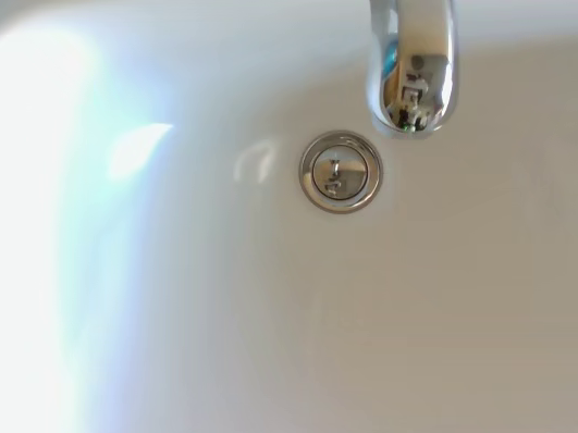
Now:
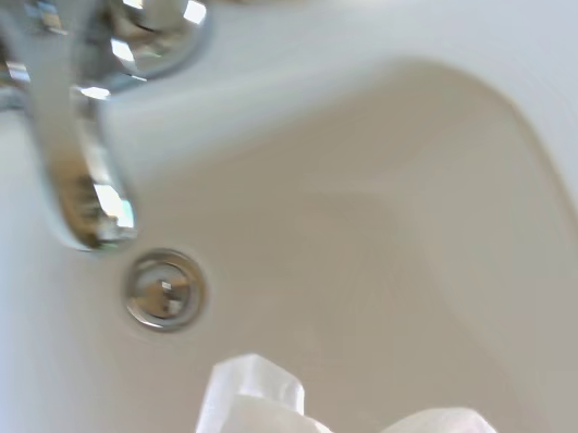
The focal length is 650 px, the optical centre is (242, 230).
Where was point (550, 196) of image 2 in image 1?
out of view
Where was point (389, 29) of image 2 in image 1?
out of view
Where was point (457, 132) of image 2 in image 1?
out of view
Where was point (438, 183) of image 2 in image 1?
out of view
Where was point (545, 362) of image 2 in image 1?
out of view
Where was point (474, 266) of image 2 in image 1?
out of view
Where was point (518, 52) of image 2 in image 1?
out of view
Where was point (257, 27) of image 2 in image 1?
out of view
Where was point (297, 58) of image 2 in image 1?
out of view
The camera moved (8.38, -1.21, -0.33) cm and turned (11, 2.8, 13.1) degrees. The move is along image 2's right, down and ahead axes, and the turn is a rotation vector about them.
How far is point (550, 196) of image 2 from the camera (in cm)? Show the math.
In image 1: out of view, so can't triangulate
Estimated depth ~ 40.8 cm
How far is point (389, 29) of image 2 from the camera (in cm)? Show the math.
In image 1: out of view, so can't triangulate
Estimated depth ~ 42.2 cm
